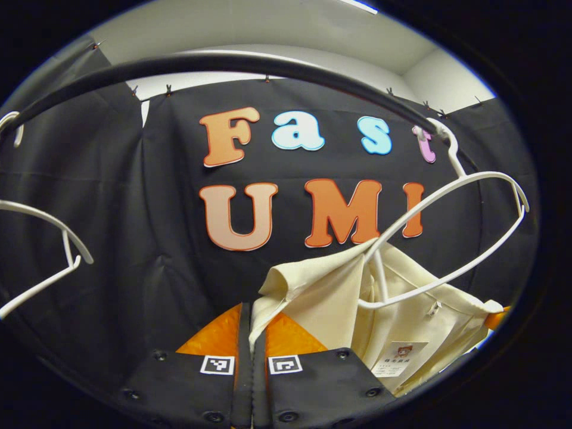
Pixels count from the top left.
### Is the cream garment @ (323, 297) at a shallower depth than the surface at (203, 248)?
Yes

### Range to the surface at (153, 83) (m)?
0.730m

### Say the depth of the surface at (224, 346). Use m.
0.076m

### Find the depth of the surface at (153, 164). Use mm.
730mm

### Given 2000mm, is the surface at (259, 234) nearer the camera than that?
Yes

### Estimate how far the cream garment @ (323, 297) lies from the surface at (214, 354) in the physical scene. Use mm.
115mm

